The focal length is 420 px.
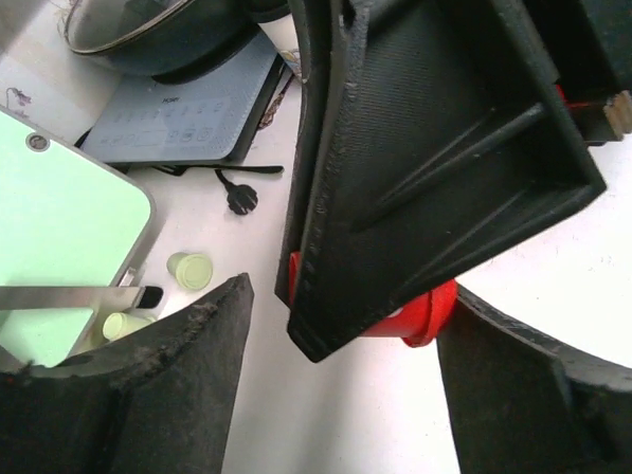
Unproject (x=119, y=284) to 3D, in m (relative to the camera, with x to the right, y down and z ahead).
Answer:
(-0.188, 0.045, 0.394)

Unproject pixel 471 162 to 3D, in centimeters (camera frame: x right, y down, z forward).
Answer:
(3.6, -1.7, 9.5)

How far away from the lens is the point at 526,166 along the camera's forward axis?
97mm

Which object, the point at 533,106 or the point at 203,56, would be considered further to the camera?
the point at 203,56

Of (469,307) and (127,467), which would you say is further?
(469,307)

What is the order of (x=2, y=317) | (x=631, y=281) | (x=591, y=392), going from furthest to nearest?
(x=2, y=317), (x=631, y=281), (x=591, y=392)

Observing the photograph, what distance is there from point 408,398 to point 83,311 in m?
0.29

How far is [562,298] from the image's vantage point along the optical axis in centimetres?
26.1

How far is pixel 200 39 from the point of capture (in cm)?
44.0

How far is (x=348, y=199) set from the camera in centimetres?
9.4

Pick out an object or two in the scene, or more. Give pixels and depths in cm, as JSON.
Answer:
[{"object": "red capsule", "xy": [425, 314], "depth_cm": 11.5}]

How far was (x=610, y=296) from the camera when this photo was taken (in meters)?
0.25

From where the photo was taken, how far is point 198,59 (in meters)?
0.47

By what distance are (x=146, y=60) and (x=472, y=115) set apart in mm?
446

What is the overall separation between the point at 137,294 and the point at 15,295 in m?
0.10

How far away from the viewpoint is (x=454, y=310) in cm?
12.0

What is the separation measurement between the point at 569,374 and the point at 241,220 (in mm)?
375

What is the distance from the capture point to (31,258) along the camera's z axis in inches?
14.17
